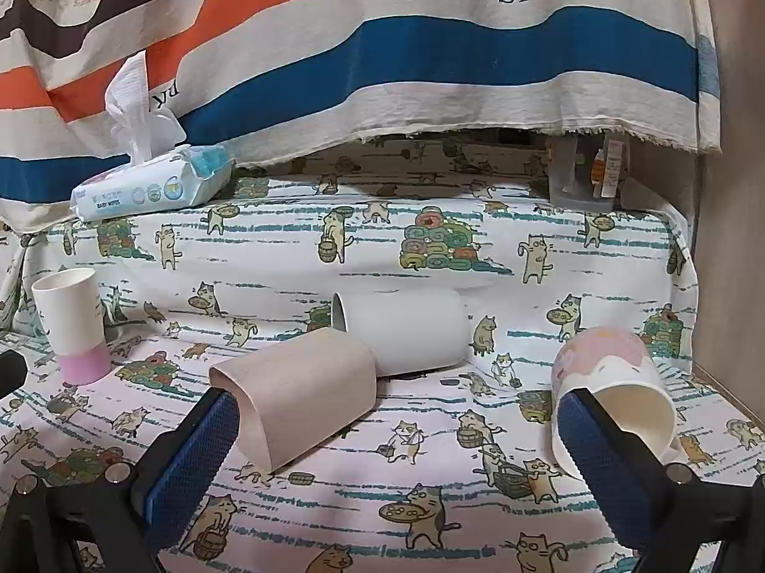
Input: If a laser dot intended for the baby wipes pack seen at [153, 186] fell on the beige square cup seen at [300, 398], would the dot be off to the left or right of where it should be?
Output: right
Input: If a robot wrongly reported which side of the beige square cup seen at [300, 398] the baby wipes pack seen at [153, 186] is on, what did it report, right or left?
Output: right
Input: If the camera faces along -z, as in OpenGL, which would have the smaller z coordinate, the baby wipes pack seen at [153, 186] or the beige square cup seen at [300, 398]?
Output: the baby wipes pack
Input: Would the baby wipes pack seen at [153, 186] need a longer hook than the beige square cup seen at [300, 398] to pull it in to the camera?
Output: yes
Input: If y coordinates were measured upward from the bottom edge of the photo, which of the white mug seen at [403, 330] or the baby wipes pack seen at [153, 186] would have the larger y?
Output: the baby wipes pack
